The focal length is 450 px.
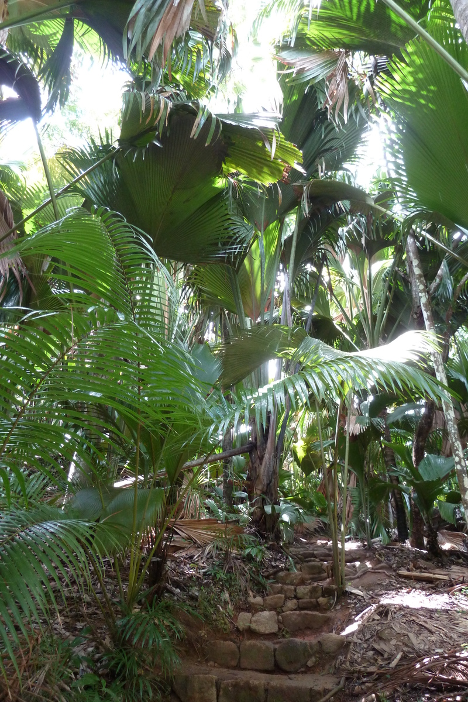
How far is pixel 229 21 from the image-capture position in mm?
2488

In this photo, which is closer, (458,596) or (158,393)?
(158,393)

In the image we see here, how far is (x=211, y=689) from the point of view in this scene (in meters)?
2.53

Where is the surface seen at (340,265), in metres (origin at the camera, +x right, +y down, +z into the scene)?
(1.26, -1.00, 5.29)

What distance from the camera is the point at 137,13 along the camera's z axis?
247 centimetres

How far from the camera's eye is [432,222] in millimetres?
2547

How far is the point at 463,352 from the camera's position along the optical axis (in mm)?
4203

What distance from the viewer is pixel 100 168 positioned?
3.24m

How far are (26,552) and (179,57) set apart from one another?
298 centimetres

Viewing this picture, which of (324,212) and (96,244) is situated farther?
(324,212)

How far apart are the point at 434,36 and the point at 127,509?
2735mm

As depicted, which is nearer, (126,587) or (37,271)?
(126,587)

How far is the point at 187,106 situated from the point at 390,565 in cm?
400

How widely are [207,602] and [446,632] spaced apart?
4.84 ft

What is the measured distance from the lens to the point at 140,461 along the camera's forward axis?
2766 millimetres

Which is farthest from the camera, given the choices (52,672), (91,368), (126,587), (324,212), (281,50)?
(324,212)

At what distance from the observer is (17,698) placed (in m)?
1.65

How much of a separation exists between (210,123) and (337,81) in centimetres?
90

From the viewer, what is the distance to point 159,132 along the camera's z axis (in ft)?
8.57

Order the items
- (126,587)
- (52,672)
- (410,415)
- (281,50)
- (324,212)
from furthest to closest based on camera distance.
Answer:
1. (410,415)
2. (324,212)
3. (281,50)
4. (126,587)
5. (52,672)

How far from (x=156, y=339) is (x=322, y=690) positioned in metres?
2.25

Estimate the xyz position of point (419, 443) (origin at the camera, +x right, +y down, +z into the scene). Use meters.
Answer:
(1.80, 0.90, 4.38)

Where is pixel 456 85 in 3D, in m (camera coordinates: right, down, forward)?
(0.99, -1.18, 2.01)
